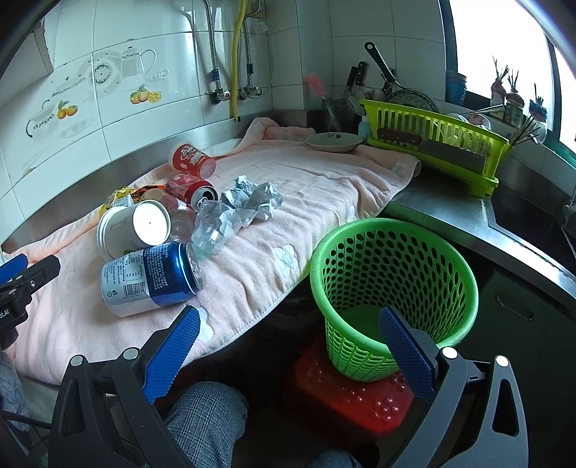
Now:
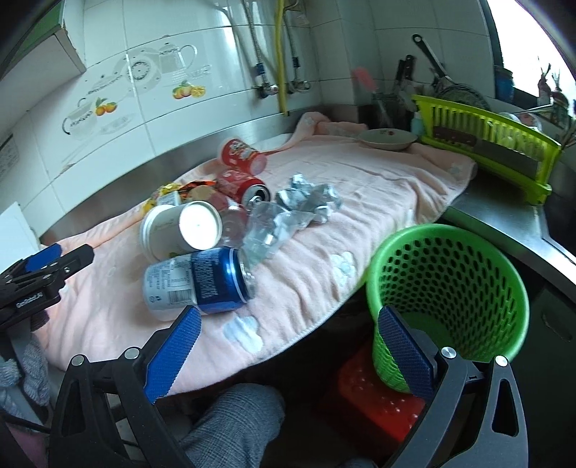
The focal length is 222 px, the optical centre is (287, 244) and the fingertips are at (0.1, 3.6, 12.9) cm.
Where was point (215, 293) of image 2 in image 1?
[166, 284]
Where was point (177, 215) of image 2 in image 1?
[130, 213]
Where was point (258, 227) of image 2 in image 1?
[205, 225]
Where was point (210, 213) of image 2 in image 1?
[160, 211]
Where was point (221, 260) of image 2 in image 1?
[170, 253]
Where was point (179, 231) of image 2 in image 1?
[133, 227]
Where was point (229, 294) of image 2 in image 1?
[178, 285]
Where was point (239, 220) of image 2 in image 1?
[187, 219]
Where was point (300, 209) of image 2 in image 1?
[244, 207]
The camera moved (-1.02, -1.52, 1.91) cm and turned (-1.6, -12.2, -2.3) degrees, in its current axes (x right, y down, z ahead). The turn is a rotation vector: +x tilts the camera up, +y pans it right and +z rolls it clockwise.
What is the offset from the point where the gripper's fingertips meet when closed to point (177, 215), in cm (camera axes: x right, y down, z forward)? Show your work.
In image 1: (130, 213)
Lens distortion: too large to triangulate
Depth: about 20.1 cm
Right of the camera: about -11.0 cm
Down from the camera: about -3.0 cm
From the fingertips = (right, down, depth) - fingertips = (-11.0, -3.0, 20.1) - (0.1, 3.6, 12.9) = (-11.1, -6.6, 7.2) cm
Would closing now pinch that exact spot? no
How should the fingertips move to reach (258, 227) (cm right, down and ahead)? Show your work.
In image 1: (205, 225)
Lens distortion: small
Corrected for the turn = (205, 225) rotated by (1.6, 12.2, 2.3) degrees = (256, 218)
Shift in y = 218 - 227 = -9 px, too small to triangulate
Depth: about 26.2 cm
Right of the camera = (x - centre x) * depth / focal length = (258 - 287) * 26.2 / 222 = -3.4 cm
Down from the camera = (y - centre y) * depth / focal length = (227 - 244) * 26.2 / 222 = -2.0 cm
From the fingertips = (right, down, depth) - fingertips = (-3.4, -2.0, 26.2) - (0.1, 3.6, 12.9) = (-3.5, -5.6, 13.3) cm
Would closing now pinch that exact spot? no
